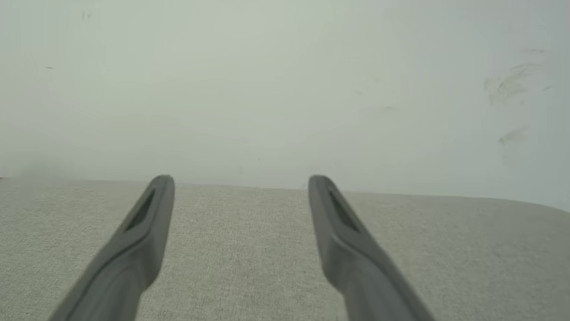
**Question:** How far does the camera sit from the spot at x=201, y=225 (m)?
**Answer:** 0.383

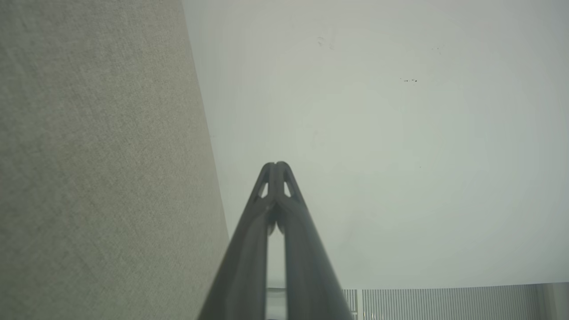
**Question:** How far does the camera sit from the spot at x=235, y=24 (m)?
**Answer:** 0.519

